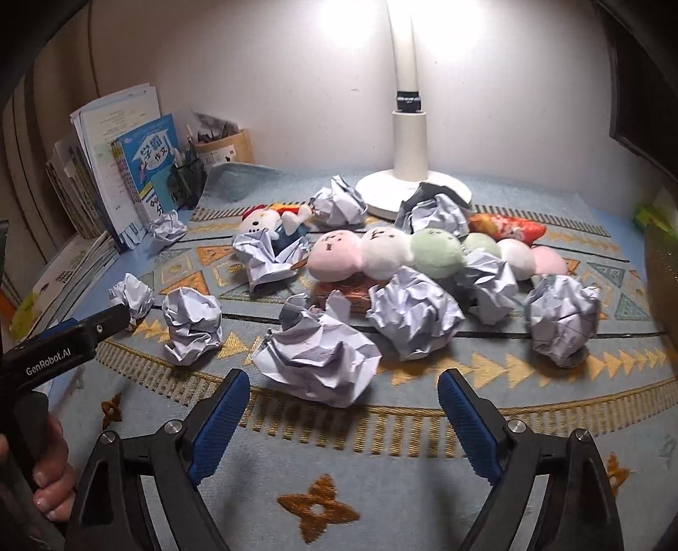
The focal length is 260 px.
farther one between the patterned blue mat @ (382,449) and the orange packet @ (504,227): The orange packet.
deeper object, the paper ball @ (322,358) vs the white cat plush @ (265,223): The white cat plush.
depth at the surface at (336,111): 33 centimetres.
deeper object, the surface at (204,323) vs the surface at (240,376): The surface at (204,323).
